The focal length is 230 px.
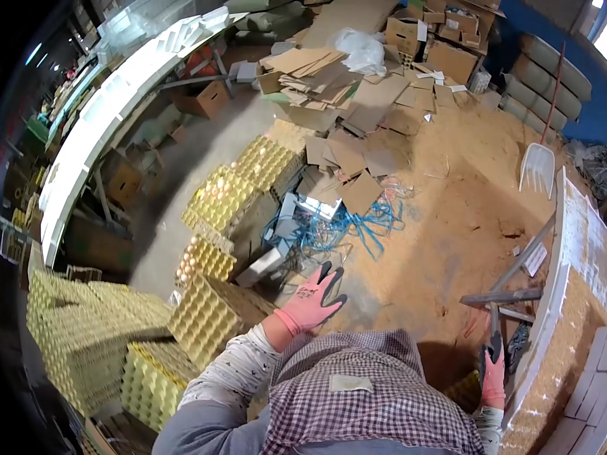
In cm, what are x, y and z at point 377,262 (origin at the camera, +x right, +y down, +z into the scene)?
(44.3, 21.5, 135.7)

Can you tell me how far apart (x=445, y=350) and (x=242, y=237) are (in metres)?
1.38

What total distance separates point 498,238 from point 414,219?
74.1 centimetres

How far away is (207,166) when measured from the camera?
179.7cm

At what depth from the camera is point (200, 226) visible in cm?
127.4

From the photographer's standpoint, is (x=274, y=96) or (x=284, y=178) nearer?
(x=274, y=96)

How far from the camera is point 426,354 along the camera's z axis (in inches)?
43.30

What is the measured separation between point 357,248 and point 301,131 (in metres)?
0.80

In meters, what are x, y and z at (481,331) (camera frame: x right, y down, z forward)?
(1.164, 0.709, 1.109)

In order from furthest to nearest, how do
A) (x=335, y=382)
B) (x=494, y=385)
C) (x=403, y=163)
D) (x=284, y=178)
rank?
(x=403, y=163) → (x=284, y=178) → (x=494, y=385) → (x=335, y=382)

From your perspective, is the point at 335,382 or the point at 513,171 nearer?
the point at 335,382

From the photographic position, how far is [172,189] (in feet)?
5.93

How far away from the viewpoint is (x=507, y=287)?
1164 millimetres

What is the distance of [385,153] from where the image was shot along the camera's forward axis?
1.55m

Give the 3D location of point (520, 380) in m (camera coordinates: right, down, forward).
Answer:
(0.613, 0.462, 0.342)

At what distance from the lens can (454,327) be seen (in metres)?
1.15

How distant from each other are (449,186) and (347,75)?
3.516ft

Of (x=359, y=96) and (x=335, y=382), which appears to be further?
(x=359, y=96)

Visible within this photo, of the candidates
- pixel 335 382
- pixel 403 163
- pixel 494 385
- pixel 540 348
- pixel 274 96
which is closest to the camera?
pixel 335 382

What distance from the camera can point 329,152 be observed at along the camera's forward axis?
1.42 metres

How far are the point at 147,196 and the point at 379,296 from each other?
2088mm

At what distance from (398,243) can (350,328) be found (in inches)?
23.83

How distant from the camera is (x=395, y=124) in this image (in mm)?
1602
